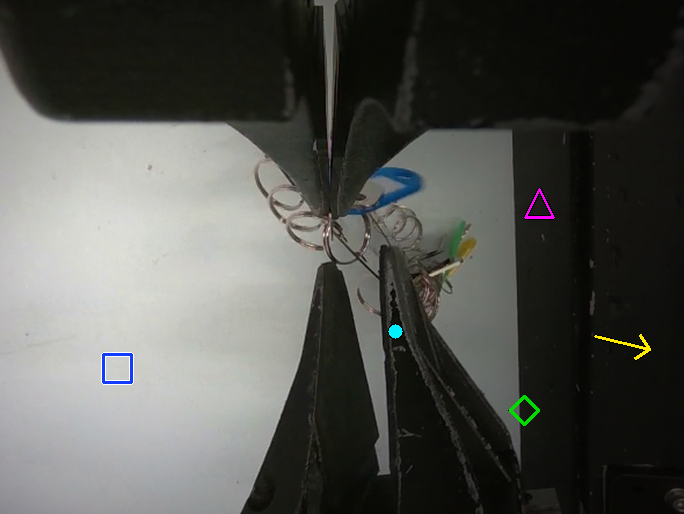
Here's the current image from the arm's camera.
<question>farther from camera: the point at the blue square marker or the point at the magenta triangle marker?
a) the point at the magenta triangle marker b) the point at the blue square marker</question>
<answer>b</answer>
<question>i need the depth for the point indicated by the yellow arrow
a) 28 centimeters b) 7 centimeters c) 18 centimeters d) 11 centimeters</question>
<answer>a</answer>
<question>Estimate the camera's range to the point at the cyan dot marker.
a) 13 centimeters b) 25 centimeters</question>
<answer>a</answer>
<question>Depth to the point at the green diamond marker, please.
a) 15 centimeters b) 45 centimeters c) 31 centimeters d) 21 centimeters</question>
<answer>c</answer>
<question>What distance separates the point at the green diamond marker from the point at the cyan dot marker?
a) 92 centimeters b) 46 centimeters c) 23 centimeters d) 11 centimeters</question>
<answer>c</answer>
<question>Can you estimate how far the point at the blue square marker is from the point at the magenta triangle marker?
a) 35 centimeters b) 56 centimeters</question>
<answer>a</answer>
